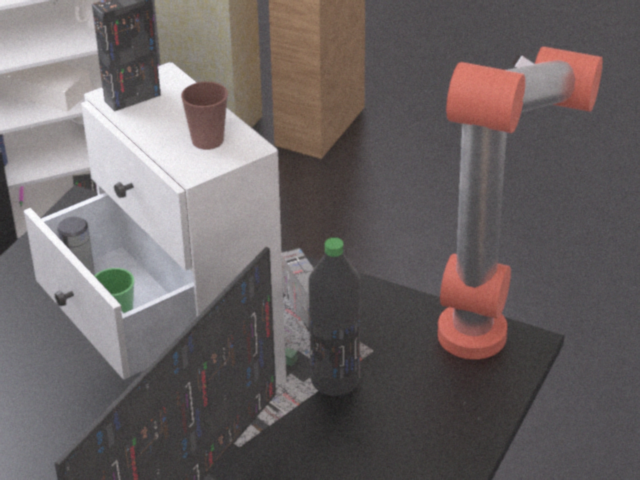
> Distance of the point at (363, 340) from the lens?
about 2.69 metres
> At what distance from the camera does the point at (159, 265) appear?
about 2.51 metres
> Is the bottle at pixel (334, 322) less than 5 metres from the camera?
yes
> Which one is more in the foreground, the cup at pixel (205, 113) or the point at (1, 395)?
the cup at pixel (205, 113)
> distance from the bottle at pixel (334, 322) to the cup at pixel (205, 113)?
about 0.45 metres
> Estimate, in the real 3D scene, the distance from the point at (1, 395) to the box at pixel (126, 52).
about 0.68 metres
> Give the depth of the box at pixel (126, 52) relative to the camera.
about 2.33 metres
